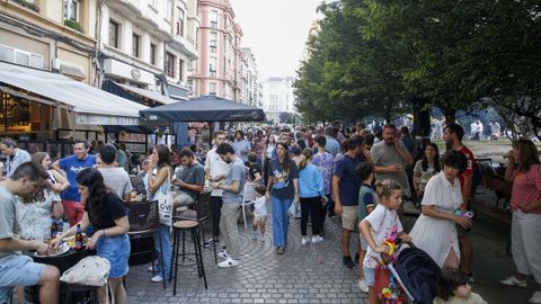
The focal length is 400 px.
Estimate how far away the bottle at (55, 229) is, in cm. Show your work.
Opposite edges: (57, 218), (52, 238)
Physical size ≈ 25.2 cm
Size in the image = √((57 - 52)² + (238 - 218)²) = 21 px
Distance = focal length · physical size / size in the image = 400 · 25.2 / 21 = 480.0 cm
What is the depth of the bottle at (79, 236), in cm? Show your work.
Opposite edges: (78, 223), (79, 249)
Physical size ≈ 27.6 cm
Size in the image = √((79 - 78)² + (249 - 223)²) = 26 px
Distance = focal length · physical size / size in the image = 400 · 27.6 / 26 = 424.6 cm
